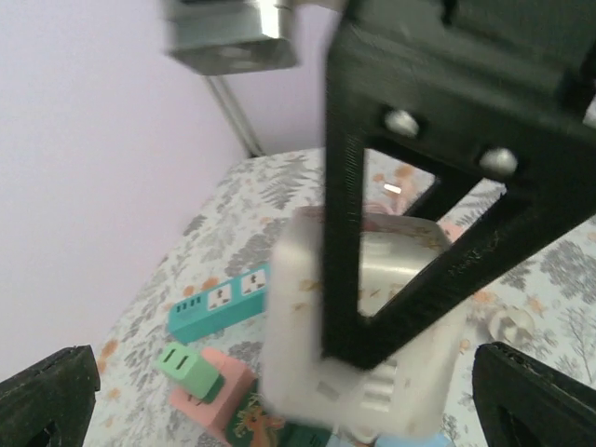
**Tell which is farther away: the teal strip at (223, 303) or the spot at (30, 377).**
the teal strip at (223, 303)

**how far away is the spot at (179, 408) from the camera in this shot**
34.3 cm

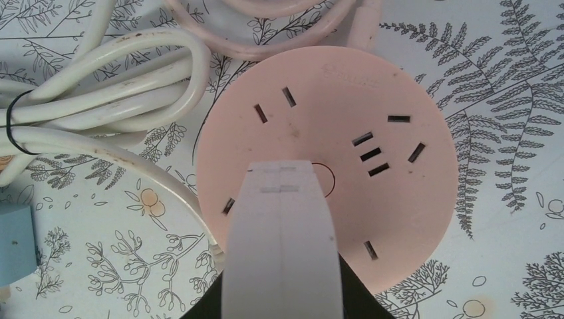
**Tell which is farther away: the spot at (181, 178) or the spot at (389, 197).**
the spot at (181, 178)

**how far away is the round pink socket disc at (346, 119) from the camera in this shot**
10.3 cm

